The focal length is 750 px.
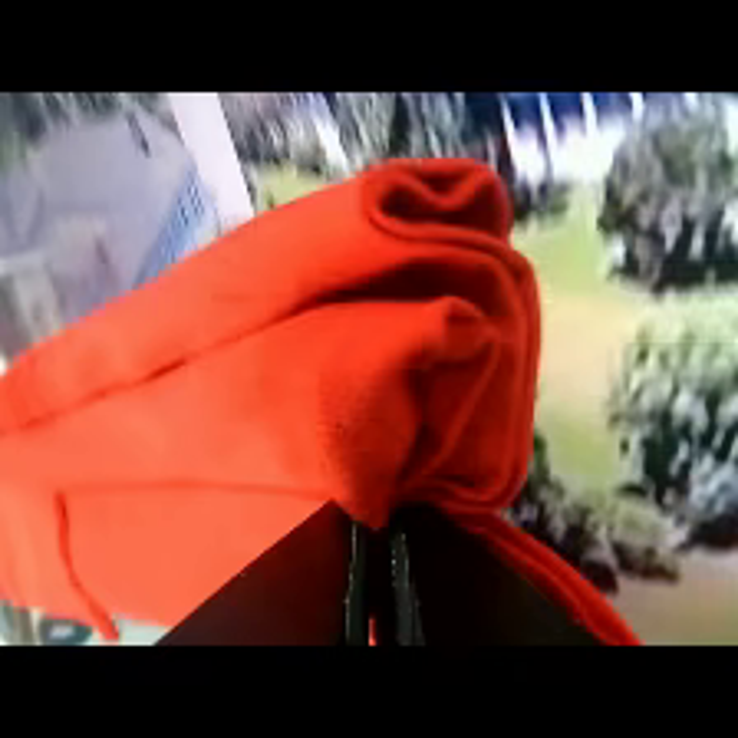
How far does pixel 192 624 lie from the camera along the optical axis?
106 mm

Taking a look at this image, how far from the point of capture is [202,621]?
108 millimetres

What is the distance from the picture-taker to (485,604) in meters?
0.112
